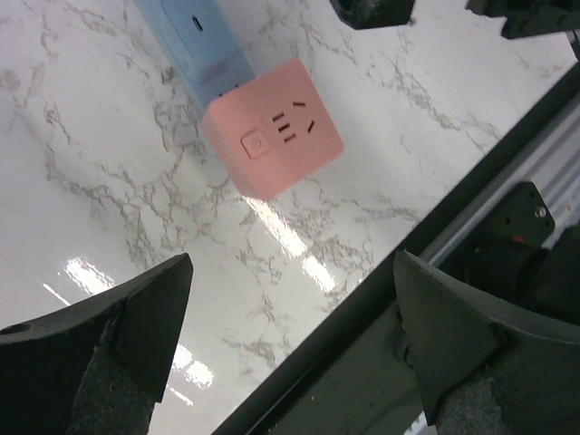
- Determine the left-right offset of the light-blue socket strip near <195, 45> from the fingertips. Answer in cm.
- Left 5.2 cm
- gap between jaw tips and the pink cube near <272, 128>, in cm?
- 8.0 cm
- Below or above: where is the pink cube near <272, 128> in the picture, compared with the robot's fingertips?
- Above
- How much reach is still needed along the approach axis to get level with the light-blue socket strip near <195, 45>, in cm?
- 11.2 cm
